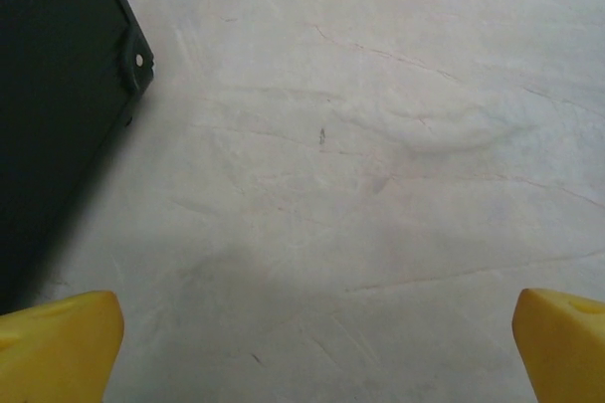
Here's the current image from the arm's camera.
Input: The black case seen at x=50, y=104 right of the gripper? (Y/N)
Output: N
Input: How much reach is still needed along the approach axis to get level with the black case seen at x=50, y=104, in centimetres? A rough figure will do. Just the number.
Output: 8
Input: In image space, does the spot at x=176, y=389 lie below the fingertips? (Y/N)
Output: Y
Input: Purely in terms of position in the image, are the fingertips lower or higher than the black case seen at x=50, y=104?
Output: lower
